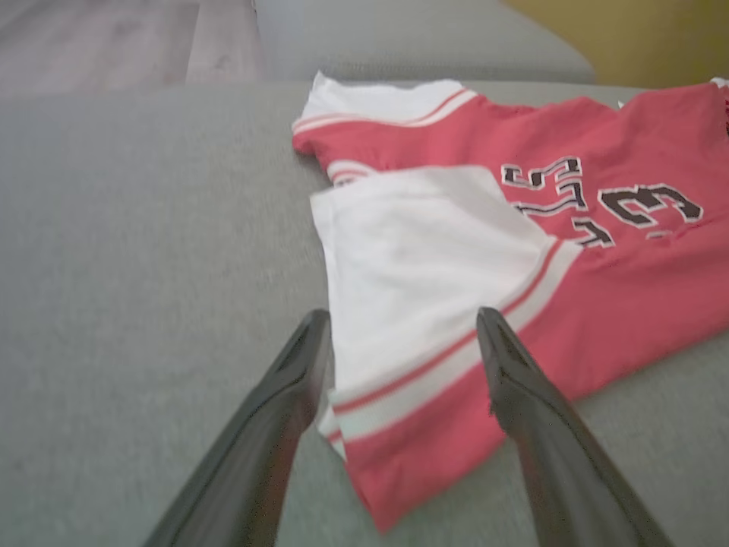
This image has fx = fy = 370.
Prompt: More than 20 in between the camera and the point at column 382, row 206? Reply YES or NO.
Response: NO.

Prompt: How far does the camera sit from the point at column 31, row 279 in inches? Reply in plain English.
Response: Looking through the camera, the point at column 31, row 279 is about 7.0 in away.

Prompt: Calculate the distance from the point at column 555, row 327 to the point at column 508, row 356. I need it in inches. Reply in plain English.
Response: Measured point to point, the point at column 555, row 327 and the point at column 508, row 356 are 3.8 in apart.

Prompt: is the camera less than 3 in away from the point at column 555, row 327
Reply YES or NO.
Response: NO.

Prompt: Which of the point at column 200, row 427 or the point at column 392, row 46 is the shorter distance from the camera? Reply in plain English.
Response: Looking at the point at column 200, row 427 and the point at column 392, row 46, what sits nearer the lens is the point at column 200, row 427.

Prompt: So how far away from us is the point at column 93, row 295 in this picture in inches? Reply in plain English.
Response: The picture puts the point at column 93, row 295 at a depth of 6.8 in.

